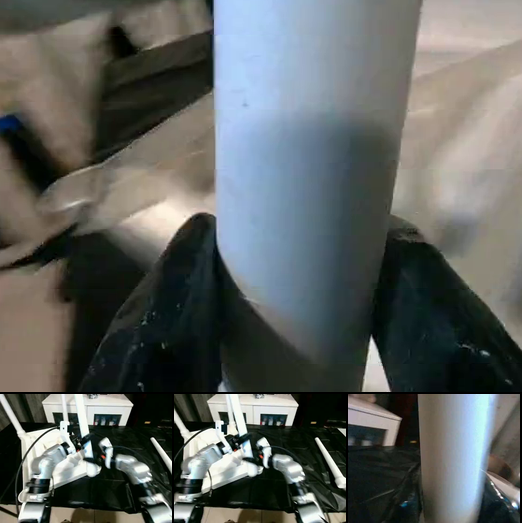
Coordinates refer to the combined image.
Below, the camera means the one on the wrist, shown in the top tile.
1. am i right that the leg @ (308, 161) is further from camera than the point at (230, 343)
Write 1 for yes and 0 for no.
0
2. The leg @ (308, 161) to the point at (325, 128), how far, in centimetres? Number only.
0.7
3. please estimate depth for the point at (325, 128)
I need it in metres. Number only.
0.065
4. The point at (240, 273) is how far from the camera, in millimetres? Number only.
80
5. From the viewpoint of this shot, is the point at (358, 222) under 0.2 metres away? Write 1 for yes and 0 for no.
1
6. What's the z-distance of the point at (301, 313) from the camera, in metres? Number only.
0.078
